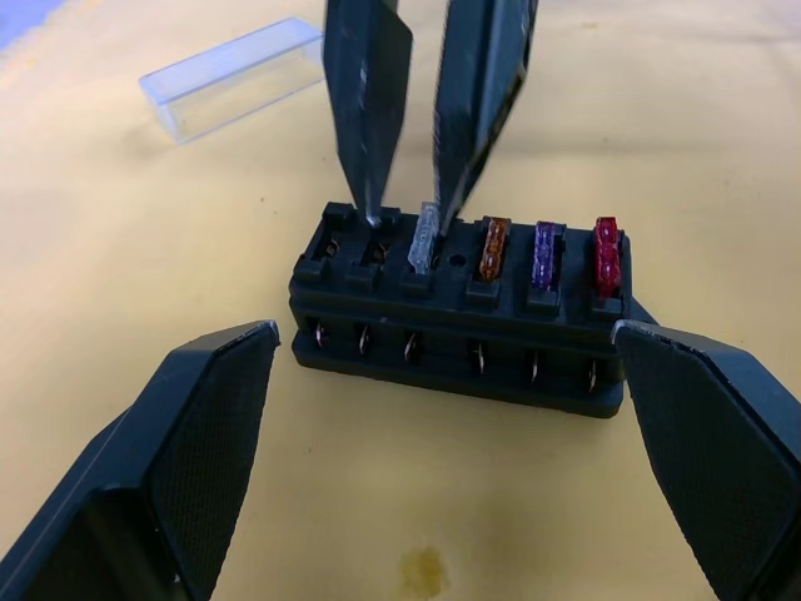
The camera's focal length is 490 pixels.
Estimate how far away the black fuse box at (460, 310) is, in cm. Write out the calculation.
True size ≈ 4.9 cm
Edge pixels: (447, 391), (476, 222)
Apparent size = √((476 - 447)² + (391 - 222)²) = 171 px
Distance = focal length · true size / apparent size = 490 · 4.9 / 171 = 14.0 cm
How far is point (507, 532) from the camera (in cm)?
11.5
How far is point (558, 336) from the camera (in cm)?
12.1
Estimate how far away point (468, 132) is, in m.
0.109
